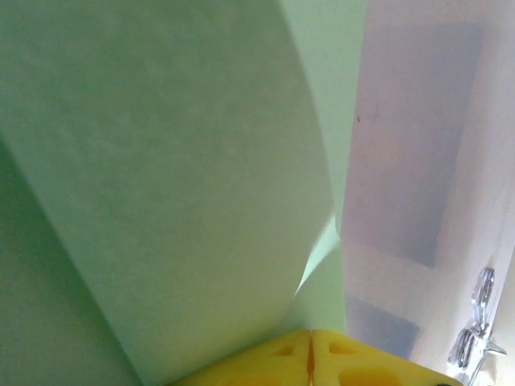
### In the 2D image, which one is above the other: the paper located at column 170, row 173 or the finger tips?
The paper located at column 170, row 173

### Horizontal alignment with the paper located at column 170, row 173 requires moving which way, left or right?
Left

